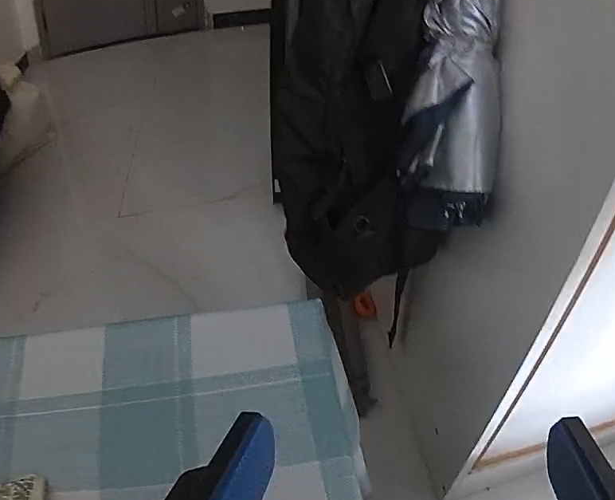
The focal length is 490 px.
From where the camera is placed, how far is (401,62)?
0.374 meters

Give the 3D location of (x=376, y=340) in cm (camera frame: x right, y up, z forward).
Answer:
(12.4, -16.3, 87.4)

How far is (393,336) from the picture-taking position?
77.9cm

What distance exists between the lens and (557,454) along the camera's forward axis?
0.300 feet

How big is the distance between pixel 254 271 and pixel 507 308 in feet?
2.214

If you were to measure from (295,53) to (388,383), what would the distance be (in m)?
0.594

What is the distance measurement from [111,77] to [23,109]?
25.81 inches

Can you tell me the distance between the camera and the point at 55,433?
0.302 metres

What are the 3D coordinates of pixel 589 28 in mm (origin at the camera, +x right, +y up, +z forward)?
(166, 144, 246)

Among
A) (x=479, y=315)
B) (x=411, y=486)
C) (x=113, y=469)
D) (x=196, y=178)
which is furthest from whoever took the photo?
(x=196, y=178)

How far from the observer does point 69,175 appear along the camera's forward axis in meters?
1.319

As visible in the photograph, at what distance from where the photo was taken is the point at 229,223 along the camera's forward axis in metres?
1.129

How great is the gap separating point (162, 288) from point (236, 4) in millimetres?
1740

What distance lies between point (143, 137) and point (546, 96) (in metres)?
1.342

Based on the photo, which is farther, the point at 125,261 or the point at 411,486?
the point at 125,261

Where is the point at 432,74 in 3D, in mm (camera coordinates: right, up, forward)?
(87, 132, 342)

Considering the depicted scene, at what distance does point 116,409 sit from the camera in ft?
1.039

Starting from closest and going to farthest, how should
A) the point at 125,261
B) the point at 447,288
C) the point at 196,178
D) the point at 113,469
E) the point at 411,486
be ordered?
the point at 113,469, the point at 447,288, the point at 411,486, the point at 125,261, the point at 196,178

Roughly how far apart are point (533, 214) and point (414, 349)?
379 millimetres

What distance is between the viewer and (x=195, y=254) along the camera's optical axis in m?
1.059

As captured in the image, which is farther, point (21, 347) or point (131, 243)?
point (131, 243)

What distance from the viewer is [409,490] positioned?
665 millimetres

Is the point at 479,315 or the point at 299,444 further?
the point at 479,315
